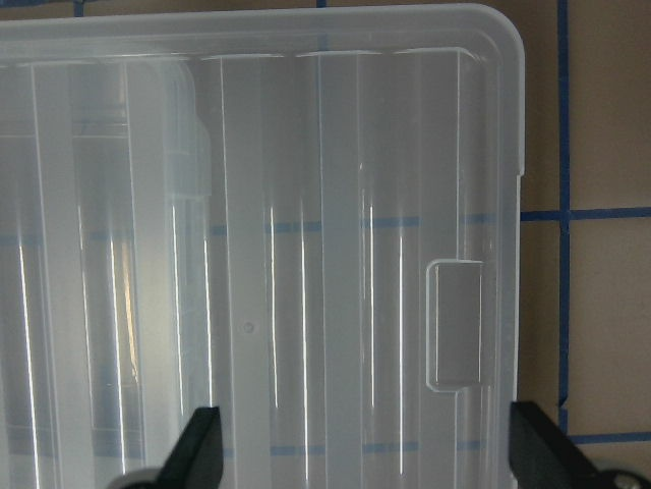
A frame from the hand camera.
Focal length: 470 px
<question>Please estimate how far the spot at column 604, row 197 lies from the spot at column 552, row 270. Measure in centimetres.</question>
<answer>9</answer>
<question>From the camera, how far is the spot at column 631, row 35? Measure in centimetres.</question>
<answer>46</answer>
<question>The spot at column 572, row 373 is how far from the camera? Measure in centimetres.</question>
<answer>49</answer>
